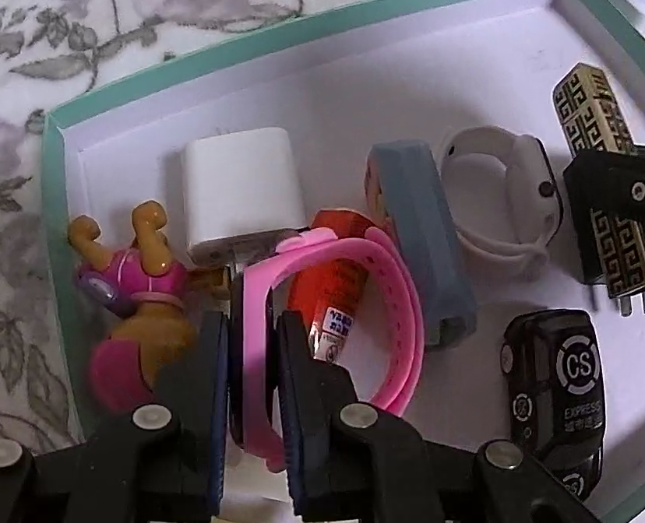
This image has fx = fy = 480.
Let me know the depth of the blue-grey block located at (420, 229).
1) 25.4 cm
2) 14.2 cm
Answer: 2
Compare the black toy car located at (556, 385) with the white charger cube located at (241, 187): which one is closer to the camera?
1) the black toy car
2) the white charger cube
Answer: 1
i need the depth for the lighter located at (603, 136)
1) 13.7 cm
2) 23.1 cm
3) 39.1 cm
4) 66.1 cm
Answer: 1
